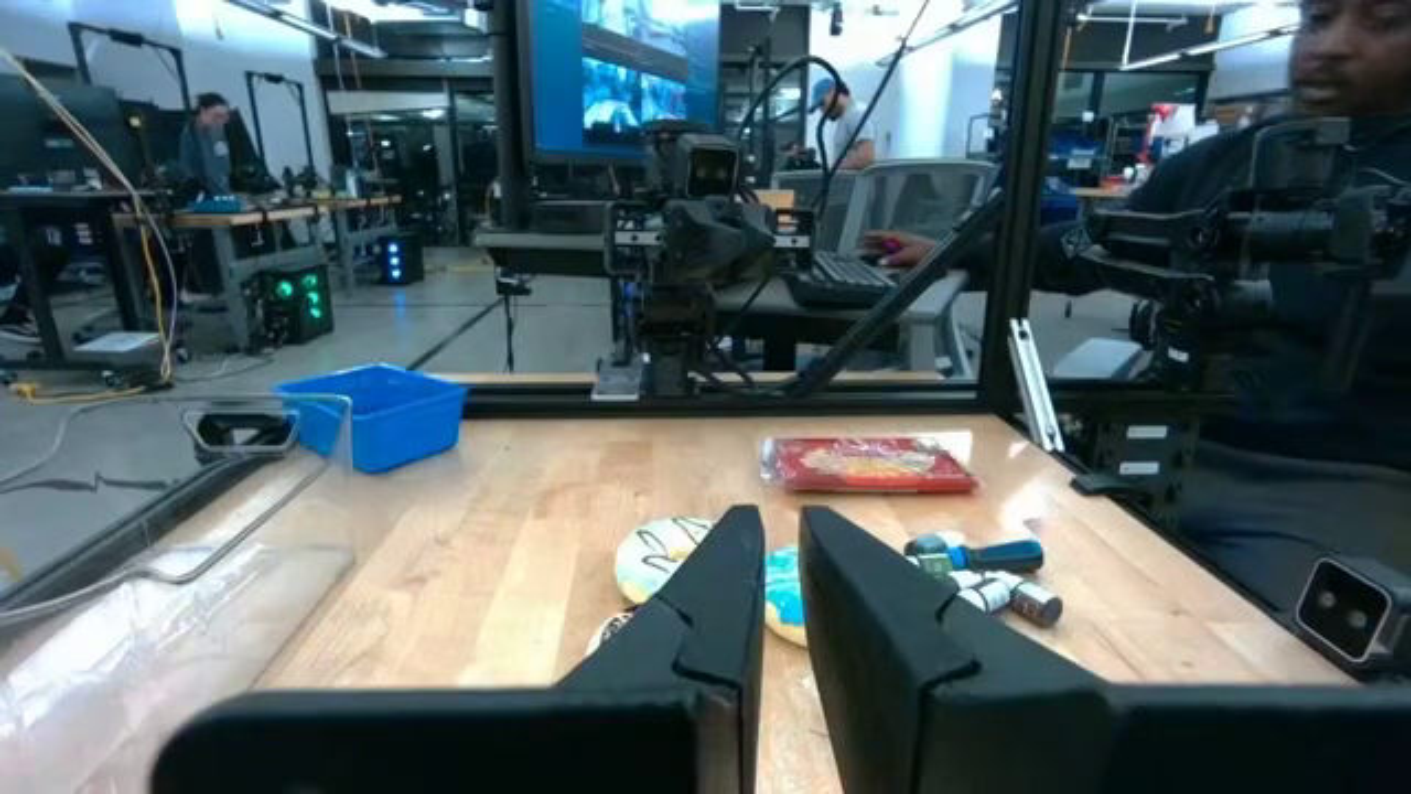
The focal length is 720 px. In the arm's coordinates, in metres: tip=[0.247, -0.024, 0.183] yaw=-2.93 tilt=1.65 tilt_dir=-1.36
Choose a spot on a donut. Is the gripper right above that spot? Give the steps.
Donut: pixel (658, 543)
Going straight down, the gripper lands: below the picture
Offset right in the picture: about -0.043 m
Offset up in the picture: about 0.319 m
Picture right, in the arm's axes = (cos(yaw), sin(yaw)) = (cos(-2.93), sin(-2.93)) = (-0.978, -0.210)
Picture up, in the arm's axes = (-sin(yaw), cos(yaw)) = (0.210, -0.978)
Move = offset right * picture right + offset up * picture up = -0.043 * (-0.978, -0.210) + 0.319 * (0.210, -0.978) = (0.109, -0.303) m
New position = tip + move = (0.247, -0.024) + (0.109, -0.303) = (0.356, -0.327) m
Length of the move = sqrt(0.109^2 + (-0.303)^2) = 0.322 m
Lined up (within 0.02 m)? 0.322 >= 0.02, so no
